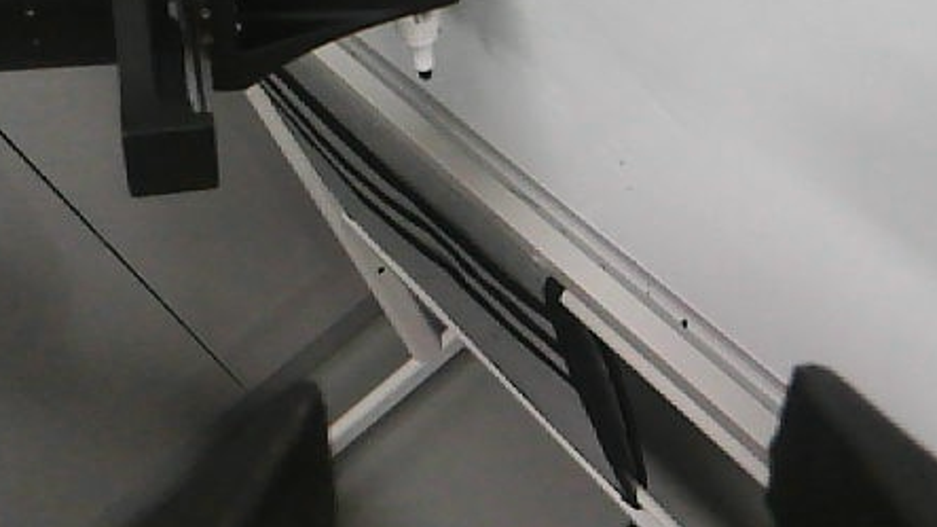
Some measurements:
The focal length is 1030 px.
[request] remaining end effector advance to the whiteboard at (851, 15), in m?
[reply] 0.094 m
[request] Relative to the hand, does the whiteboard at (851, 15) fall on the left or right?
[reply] right
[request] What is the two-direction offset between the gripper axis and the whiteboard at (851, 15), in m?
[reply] right by 0.055 m and up by 0.029 m
